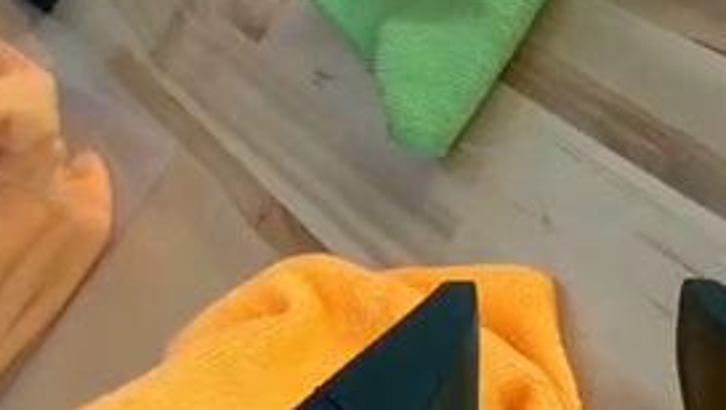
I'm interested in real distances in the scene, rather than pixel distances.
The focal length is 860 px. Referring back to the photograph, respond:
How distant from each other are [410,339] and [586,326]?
184 mm

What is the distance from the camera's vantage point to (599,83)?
28.3 cm

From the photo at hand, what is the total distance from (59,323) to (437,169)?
0.682 feet

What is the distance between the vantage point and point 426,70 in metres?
0.30

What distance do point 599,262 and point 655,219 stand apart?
22 mm

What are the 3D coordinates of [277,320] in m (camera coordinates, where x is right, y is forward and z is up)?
(-0.026, 0.297, -0.038)

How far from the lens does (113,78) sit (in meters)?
0.47

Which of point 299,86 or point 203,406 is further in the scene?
point 299,86

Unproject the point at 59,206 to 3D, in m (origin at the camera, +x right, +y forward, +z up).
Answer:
(-0.129, 0.403, 0.000)

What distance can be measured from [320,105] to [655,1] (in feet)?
0.48

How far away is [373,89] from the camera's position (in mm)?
349

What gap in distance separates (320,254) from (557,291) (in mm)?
95

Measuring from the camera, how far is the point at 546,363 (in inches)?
9.82

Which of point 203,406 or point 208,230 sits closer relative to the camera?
point 203,406

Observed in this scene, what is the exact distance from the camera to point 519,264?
28.0 centimetres

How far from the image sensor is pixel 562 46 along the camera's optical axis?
298 millimetres

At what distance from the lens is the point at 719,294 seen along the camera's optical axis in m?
0.10

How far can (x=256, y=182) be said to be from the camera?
374 mm

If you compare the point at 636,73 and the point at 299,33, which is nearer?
the point at 636,73

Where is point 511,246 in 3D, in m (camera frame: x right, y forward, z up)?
(0.050, 0.284, -0.014)

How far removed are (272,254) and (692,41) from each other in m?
0.18
